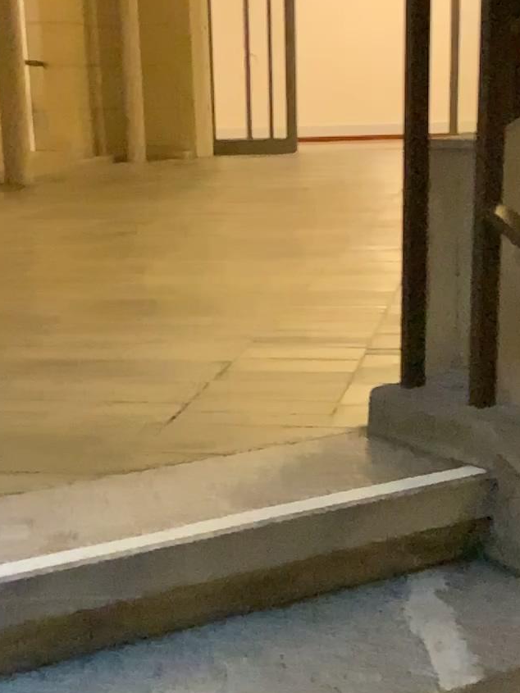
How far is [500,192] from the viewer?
2.16 metres

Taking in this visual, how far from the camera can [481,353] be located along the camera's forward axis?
2238mm

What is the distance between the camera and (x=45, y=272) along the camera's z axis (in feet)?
14.5

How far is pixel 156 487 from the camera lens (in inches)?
80.8

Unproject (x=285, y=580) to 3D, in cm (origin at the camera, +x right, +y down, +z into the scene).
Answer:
(4, 35, 194)

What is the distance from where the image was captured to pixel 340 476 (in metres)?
2.09

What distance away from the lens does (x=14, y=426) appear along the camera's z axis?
2462mm

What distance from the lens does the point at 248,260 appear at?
14.7ft

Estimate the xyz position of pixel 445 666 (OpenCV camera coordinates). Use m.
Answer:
(0.25, 0.43, 1.75)

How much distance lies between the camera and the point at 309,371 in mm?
2844

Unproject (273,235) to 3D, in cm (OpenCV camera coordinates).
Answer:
(5, -41, 501)

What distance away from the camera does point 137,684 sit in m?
1.70
